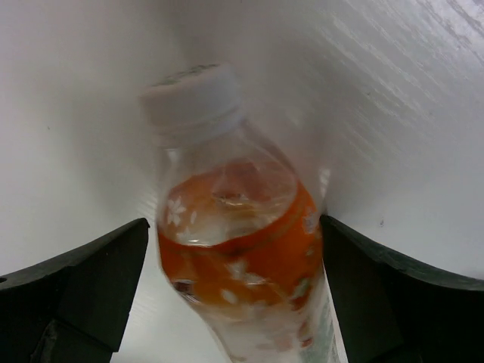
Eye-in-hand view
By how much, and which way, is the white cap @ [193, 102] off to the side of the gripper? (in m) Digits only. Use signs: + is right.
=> -0.015
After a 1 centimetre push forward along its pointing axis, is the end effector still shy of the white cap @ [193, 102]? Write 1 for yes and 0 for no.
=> 1
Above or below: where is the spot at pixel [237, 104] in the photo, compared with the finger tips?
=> above
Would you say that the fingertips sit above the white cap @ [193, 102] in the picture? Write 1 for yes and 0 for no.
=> 0
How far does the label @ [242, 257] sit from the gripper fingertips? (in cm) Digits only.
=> 4.2
